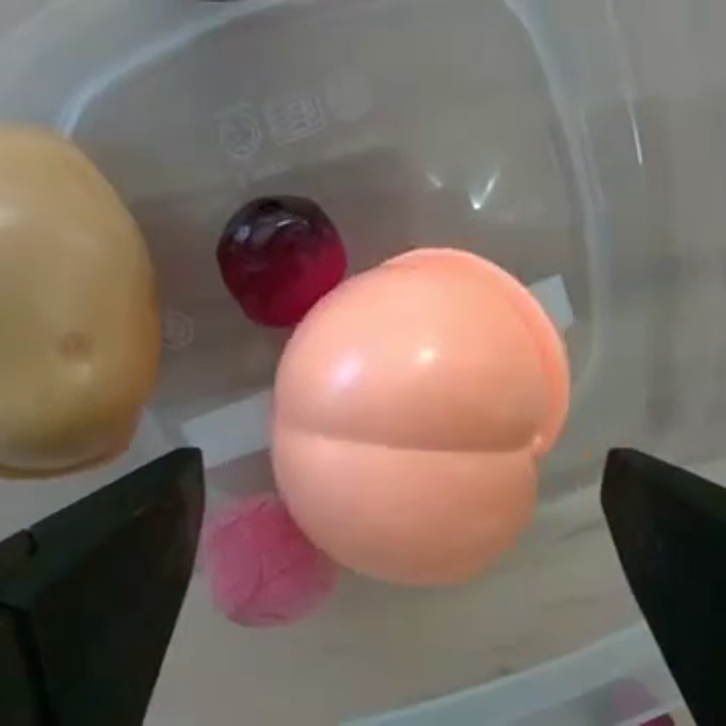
Q1. The gripper should point straight at the red cherry at <281, 251>. How far must it move in each in-plane direction?
[a] right: 0.9in / down: 1.4in
[b] left: 0.9in / up: 1.4in
[c] left: 0.9in / down: 1.4in
[d] right: 0.9in / up: 1.4in
A1. [b]

Q2. In the direction the gripper is pointing, how far off is the red cherry at <281, 251>?
A2. 0.7in

Q3. Sideways distance, fingertips to the tan potato at <3, 271>?
[a] left: 2.4in
[b] right: 2.4in
A3. [a]

Q4. Say whether the small pink ball at <271, 575> is left of the gripper.
[a] No
[b] Yes
A4. [b]

Q5. What's the along-axis gap between the gripper tips and the small pink ball at <271, 575>?
A5. 0.4in

